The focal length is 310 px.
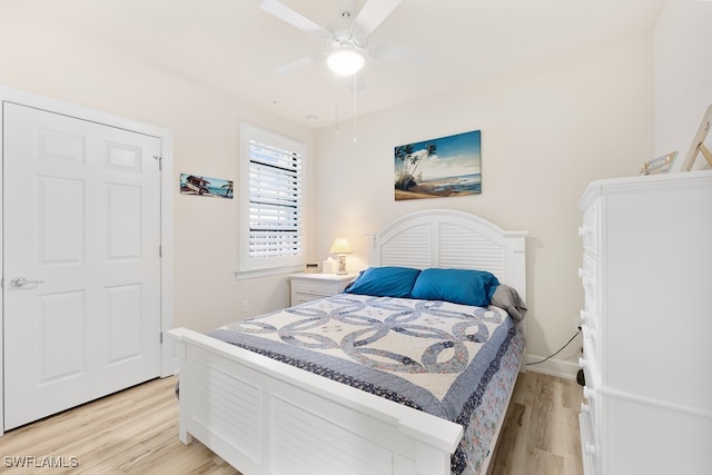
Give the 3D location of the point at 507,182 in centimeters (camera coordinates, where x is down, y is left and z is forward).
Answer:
(-50, -141, 289)

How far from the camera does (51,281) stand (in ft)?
6.96

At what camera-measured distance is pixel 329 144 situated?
13.5 feet

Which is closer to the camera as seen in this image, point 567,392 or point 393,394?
point 393,394

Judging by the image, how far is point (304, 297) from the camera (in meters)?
3.64

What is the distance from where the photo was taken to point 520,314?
8.25 ft

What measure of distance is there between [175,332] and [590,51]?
12.0 ft

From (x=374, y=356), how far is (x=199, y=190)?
239 centimetres

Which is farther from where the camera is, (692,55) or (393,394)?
(692,55)

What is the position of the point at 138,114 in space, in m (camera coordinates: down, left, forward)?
(-1.01, 1.78, 2.55)

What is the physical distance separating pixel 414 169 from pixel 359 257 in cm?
123

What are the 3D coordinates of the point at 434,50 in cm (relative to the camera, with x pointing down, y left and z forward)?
(-148, -62, 247)

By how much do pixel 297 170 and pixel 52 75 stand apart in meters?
2.33

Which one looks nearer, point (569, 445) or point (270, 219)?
point (569, 445)

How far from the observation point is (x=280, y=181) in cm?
382

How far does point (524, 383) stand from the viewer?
2547 millimetres

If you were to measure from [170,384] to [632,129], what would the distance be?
4198 mm

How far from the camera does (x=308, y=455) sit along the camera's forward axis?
1233 millimetres

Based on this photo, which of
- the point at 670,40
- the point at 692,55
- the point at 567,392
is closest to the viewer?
the point at 692,55

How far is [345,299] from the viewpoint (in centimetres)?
276

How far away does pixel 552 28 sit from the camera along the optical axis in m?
2.23

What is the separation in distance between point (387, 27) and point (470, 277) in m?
2.02

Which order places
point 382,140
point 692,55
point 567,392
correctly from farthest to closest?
point 382,140
point 567,392
point 692,55
